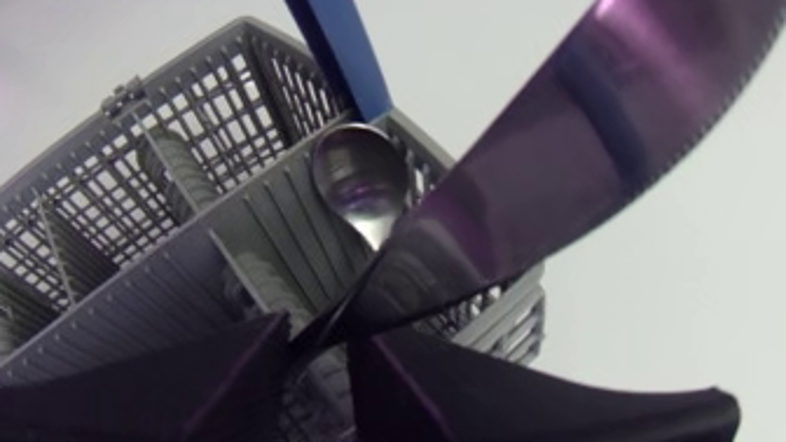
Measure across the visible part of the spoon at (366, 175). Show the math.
Actual span ≈ 2.6 cm
Opposite edges: (332, 210), (395, 147)
Span in the image = sqrt((395 - 332)^2 + (210 - 147)^2) = 89 px
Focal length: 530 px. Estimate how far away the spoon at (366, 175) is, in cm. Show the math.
Depth = focal length * actual span / span in the image = 530 * 2.6 / 89 = 15.5 cm
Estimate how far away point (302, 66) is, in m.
0.181
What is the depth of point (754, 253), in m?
0.203
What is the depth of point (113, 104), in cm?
19.2
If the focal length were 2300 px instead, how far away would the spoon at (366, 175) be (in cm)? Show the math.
Depth = focal length * actual span / span in the image = 2300 * 2.6 / 89 = 67.2 cm
